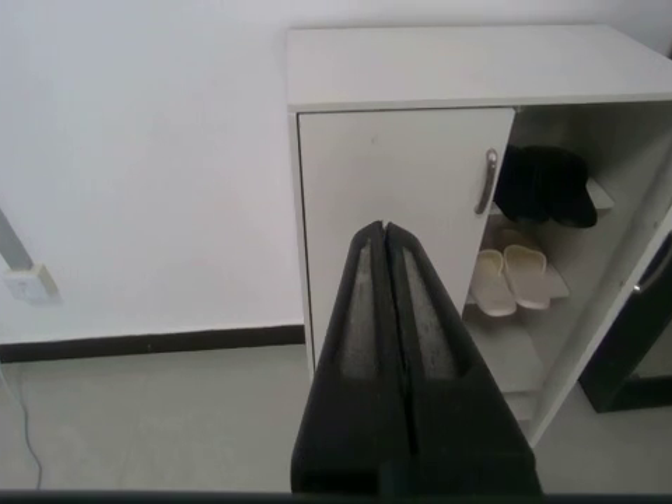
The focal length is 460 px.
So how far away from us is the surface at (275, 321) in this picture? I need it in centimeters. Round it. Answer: 108
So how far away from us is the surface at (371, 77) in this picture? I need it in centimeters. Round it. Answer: 51
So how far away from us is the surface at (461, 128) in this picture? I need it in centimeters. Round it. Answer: 49
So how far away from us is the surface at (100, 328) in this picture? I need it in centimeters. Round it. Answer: 104
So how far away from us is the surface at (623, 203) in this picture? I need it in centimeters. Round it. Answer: 66
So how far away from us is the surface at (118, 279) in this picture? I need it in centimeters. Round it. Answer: 95
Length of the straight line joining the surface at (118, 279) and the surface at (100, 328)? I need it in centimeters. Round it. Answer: 17
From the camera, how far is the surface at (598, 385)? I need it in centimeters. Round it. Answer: 98
